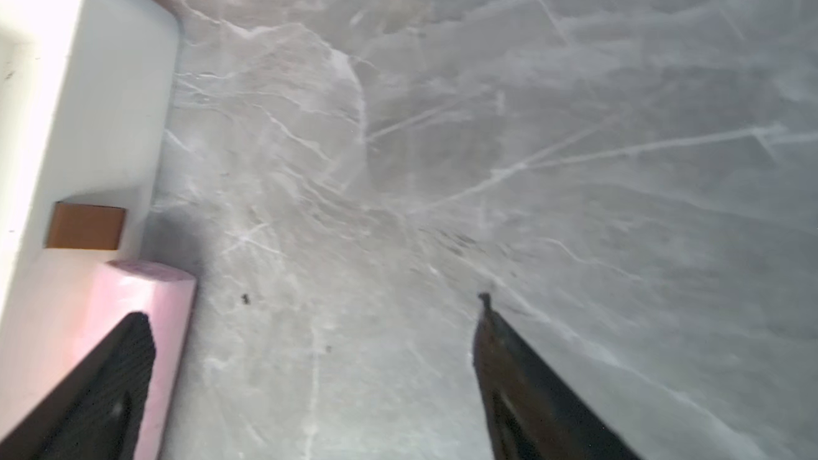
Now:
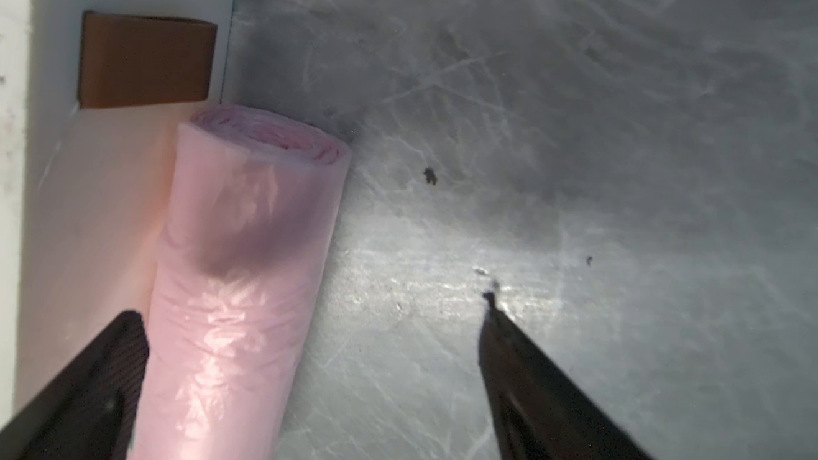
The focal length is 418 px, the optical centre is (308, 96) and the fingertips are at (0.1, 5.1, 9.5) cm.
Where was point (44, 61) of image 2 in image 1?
[32, 222]
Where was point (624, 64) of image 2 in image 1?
[330, 221]
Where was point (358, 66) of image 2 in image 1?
[211, 232]
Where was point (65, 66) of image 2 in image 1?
[42, 225]
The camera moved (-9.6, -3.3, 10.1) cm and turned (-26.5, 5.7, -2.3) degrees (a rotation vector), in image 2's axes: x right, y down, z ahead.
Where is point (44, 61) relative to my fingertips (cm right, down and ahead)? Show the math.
In image 1: (32, 222)
Lens distortion: small, but non-square pixels can throw off triangulation
Depth by eye ≈ 8.3 cm
Right of the camera = (x - centre x) * depth / focal length = (44 - 308) * 8.3 / 418 = -5.2 cm
Down from the camera = (y - centre y) * depth / focal length = (61 - 96) * 8.3 / 418 = -0.7 cm
From the fingertips = (right, down, depth) - fingertips = (-5.2, -0.7, 8.3) - (0.1, 5.1, 9.5) = (-5.3, -5.8, -1.2) cm
Is that point where the fingertips would close? no
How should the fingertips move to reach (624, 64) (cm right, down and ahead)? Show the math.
In image 1: (330, 221)
Lens distortion: small
Corrected for the turn = (330, 221) rotated by (26.5, -5.7, 2.3) degrees = (287, 23)
Disparity in x = 287 - 624 = -337 px
Pixels from centre = 287 - 308 = -21 px
Depth = (focal length * move right - pixels from centre * move ahead) / disparity = (418 * (-9.6) - (-21) * 10.1) / (-337) = (-4012.8 - (-212.1)) / (-337) = -3800.7 / (-337) = 11.3 cm
Right of the camera = (x - centre x) * depth / focal length = (624 - 308) * 11.3 / 418 = 8.5 cm
Down from the camera = (y - centre y) * depth / focal length = (64 - 96) * 11.3 / 418 = -0.9 cm
From the fingertips = (right, down, depth) - fingertips = (8.5, -0.9, 11.3) - (0.1, 5.1, 9.5) = (8.4, -6.0, 1.8) cm
Is that point where the fingertips would close? no
